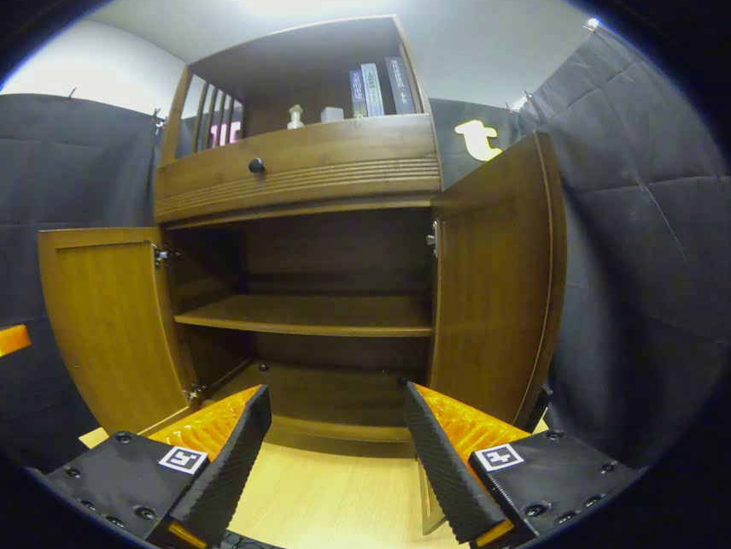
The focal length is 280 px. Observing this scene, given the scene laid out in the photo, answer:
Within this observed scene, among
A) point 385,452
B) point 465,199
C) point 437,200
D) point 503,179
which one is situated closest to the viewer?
point 503,179

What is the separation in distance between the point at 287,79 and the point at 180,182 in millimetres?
517

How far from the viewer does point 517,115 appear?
3.585 ft

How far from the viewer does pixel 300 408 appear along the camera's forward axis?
0.592m

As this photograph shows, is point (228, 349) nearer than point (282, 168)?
No

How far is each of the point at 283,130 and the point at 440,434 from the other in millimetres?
505

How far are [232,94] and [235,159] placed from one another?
1.749 feet

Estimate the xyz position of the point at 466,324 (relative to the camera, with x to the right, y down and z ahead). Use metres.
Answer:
(0.110, 0.060, 0.277)

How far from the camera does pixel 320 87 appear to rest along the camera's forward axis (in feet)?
2.225

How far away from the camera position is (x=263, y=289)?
2.637 ft

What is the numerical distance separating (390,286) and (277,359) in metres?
0.471

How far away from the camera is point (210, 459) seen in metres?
0.062

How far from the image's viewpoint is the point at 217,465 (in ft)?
0.194

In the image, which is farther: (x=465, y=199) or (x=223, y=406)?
(x=465, y=199)

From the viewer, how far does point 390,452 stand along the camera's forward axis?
1.741ft

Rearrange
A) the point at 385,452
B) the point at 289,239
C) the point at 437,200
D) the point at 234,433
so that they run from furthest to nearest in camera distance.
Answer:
the point at 289,239 > the point at 385,452 > the point at 437,200 > the point at 234,433

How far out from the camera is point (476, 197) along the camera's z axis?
225mm

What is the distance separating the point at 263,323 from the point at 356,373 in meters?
0.424

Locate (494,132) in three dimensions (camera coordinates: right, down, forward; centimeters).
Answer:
(67.5, -80.1, 109.5)

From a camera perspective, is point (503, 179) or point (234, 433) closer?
point (234, 433)

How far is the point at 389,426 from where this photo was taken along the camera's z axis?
527mm

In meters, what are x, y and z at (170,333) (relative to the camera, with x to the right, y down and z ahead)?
(-0.433, 0.154, 0.486)

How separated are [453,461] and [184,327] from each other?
0.659m
